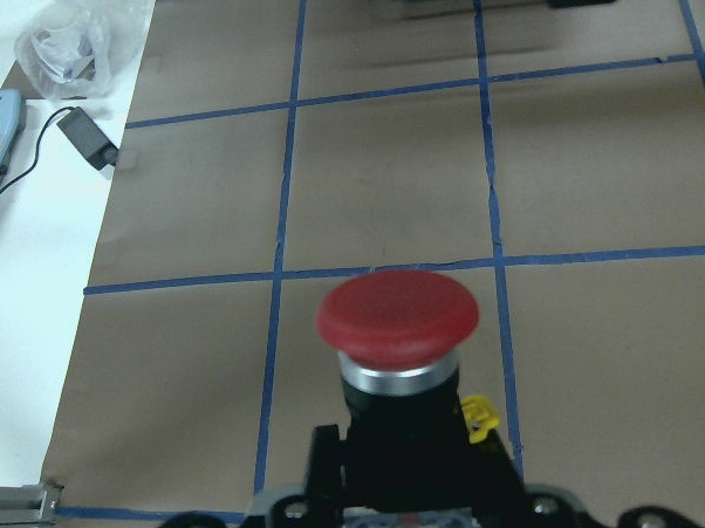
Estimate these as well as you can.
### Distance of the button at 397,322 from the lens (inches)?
5.0 inches

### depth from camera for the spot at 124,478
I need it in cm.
54.9 centimeters

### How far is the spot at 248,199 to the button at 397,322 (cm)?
55.4 centimeters

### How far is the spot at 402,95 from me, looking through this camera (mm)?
670 millimeters

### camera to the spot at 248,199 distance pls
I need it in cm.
65.7 centimeters

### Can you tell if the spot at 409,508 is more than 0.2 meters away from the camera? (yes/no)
no

